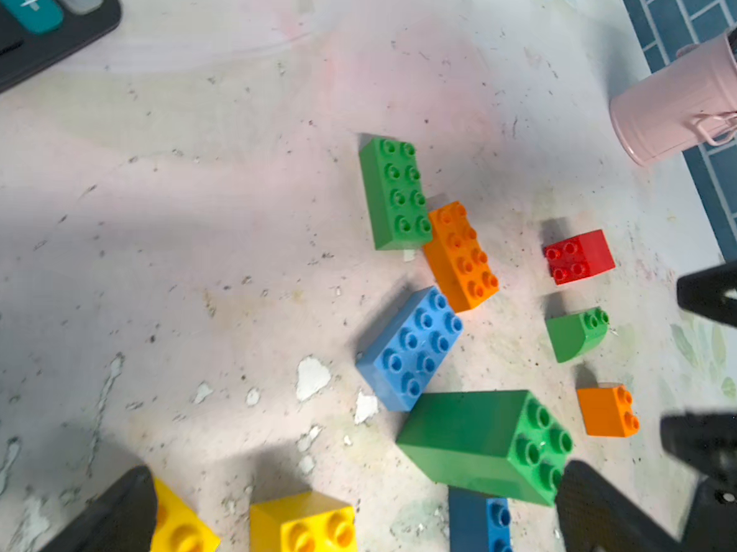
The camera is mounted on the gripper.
Planning a pinch grasp: is the tall dark green lego brick at (489, 442) narrower than the 10 cm finger gap?
A. No
B. Yes
Answer: B
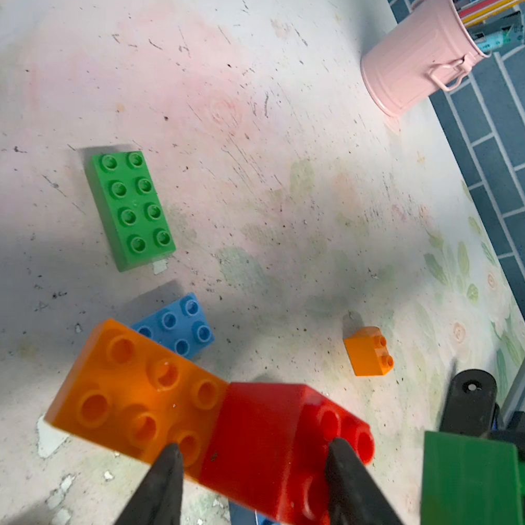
Planning a pinch grasp: is the lego at (142, 242) narrower than the 6 cm finger gap?
A. Yes
B. No
Answer: A
